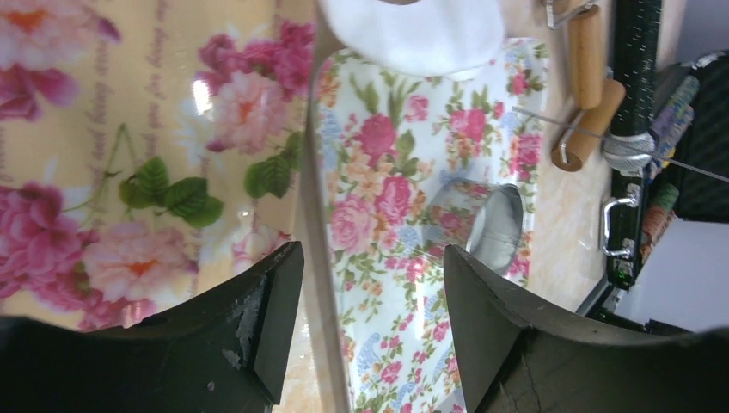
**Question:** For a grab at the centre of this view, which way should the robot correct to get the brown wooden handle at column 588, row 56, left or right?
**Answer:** Right

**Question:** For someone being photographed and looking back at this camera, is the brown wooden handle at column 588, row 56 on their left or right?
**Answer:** Left

